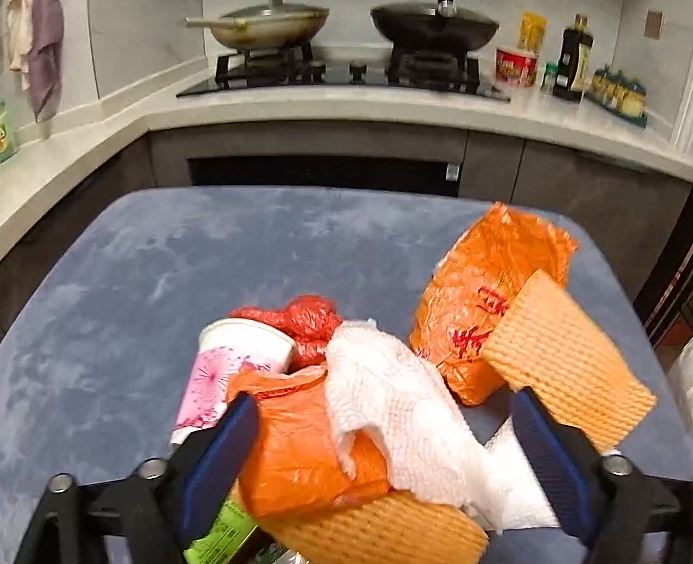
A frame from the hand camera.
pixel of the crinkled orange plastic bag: (303, 464)
